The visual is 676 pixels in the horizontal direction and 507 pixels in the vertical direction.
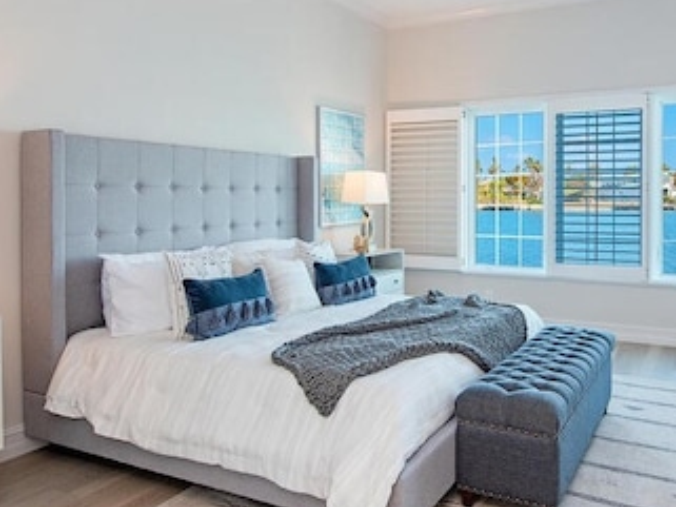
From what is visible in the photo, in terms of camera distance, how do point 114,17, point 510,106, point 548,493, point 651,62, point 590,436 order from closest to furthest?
point 548,493
point 590,436
point 114,17
point 651,62
point 510,106

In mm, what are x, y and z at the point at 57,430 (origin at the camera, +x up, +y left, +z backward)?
(-850, 1321, -3292)

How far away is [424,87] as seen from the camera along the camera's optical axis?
576 cm

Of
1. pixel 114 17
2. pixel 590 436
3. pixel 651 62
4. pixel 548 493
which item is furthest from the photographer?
pixel 651 62

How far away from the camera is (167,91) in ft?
12.9

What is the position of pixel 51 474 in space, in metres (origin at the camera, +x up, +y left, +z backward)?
(-1.03, 1.30, -3.20)

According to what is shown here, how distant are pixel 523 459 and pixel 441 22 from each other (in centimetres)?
459

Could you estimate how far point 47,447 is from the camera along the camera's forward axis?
349cm

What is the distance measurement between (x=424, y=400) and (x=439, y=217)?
3.68 m

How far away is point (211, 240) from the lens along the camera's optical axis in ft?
13.5

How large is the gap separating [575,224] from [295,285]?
2837mm

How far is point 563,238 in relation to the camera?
16.8 feet

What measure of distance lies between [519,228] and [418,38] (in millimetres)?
2224

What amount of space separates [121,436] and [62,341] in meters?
0.64

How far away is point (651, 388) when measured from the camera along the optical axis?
3.67 m

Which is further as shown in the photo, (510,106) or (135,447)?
(510,106)

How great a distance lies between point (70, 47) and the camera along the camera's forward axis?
3.44 m

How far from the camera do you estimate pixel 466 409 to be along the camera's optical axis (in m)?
2.41

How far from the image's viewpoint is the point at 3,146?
10.6ft

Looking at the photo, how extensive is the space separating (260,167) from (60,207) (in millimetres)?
1544

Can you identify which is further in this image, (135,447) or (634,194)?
(634,194)

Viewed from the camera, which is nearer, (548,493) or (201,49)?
(548,493)

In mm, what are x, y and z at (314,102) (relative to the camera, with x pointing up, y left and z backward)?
(1340, 162, -5087)
